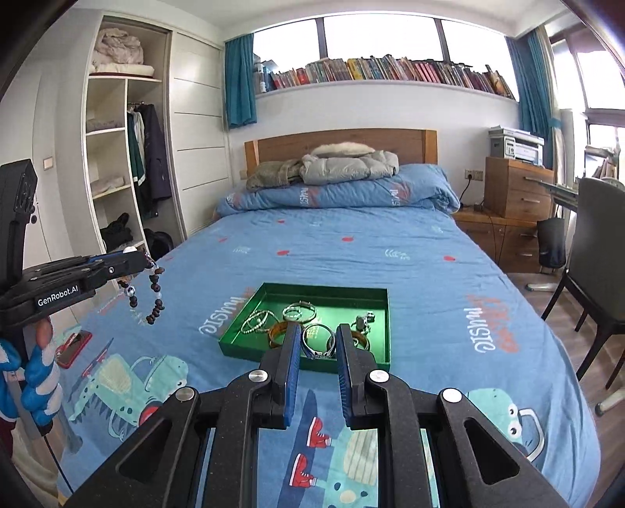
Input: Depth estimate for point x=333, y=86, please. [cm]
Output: That's 153.8 cm.
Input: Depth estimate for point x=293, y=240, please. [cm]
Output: That's 96.1 cm.
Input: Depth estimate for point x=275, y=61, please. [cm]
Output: That's 157.8 cm.
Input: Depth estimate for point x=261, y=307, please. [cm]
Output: That's 54.9 cm.
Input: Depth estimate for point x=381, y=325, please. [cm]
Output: That's 46.4 cm.
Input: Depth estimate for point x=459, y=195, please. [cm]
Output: That's 169.3 cm.
